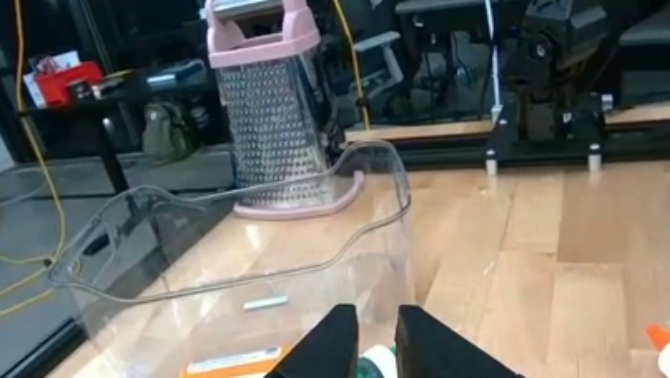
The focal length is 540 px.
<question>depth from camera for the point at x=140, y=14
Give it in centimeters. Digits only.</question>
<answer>379.7</answer>
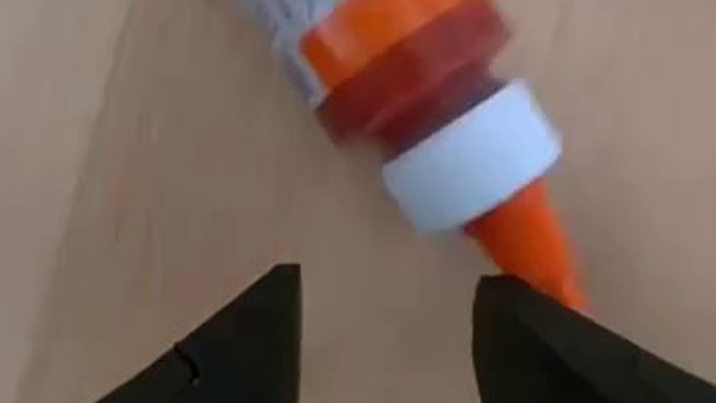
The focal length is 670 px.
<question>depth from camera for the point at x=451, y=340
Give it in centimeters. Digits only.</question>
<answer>12.9</answer>
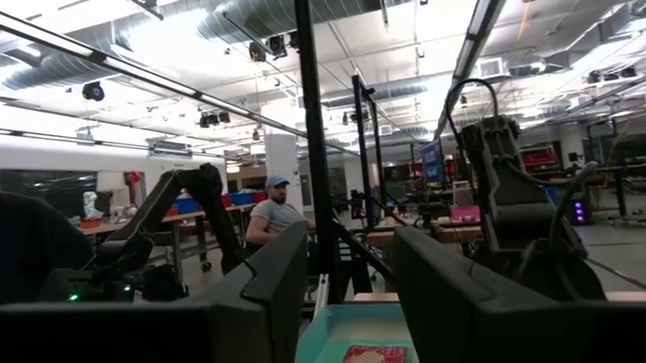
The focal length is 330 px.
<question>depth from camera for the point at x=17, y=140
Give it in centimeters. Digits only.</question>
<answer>403.6</answer>
